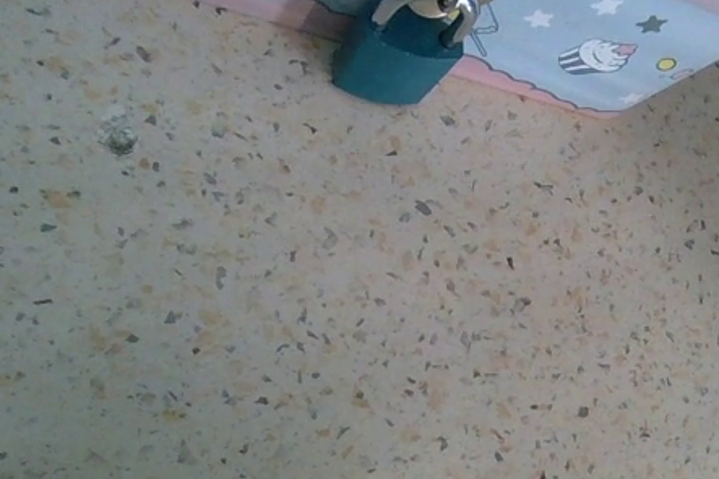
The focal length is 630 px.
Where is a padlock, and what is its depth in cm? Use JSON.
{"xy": [396, 52], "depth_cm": 14.0}
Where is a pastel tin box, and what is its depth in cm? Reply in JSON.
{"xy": [609, 10], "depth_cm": 13.9}
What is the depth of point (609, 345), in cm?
19.0
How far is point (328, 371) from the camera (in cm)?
15.0
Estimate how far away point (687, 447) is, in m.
0.200
